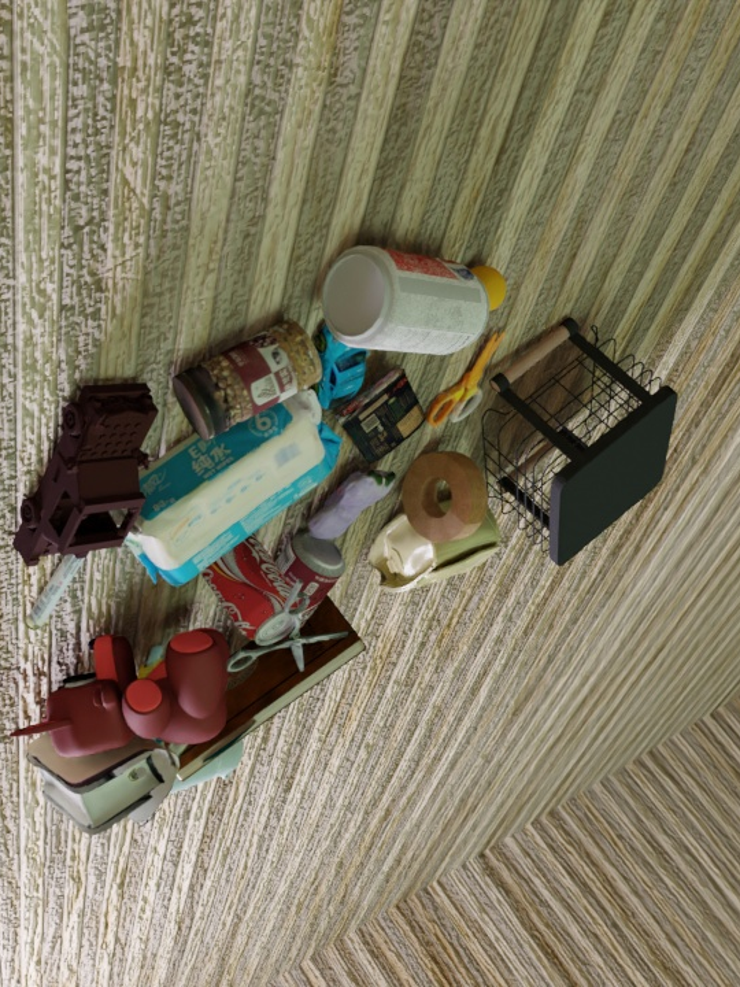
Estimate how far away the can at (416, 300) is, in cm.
100.9
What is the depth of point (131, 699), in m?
1.137
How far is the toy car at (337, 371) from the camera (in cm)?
106.6
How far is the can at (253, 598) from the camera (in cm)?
119.2
